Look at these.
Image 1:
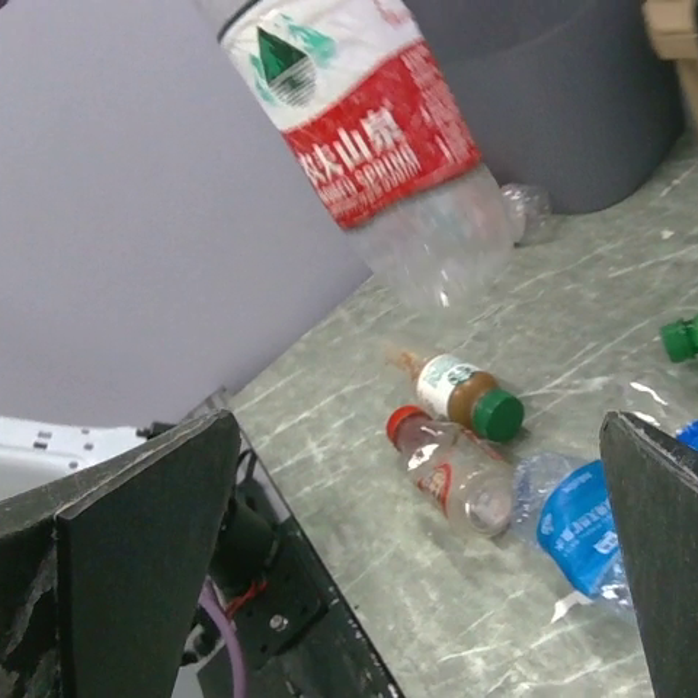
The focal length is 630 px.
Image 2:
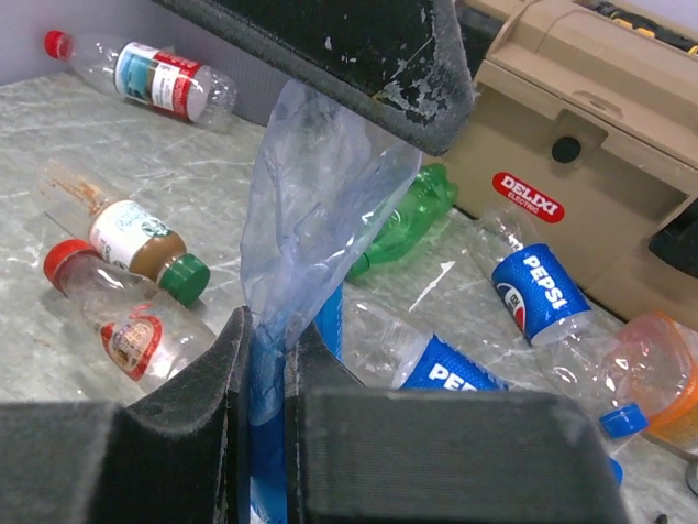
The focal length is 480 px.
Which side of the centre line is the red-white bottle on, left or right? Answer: left
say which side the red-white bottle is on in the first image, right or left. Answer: right
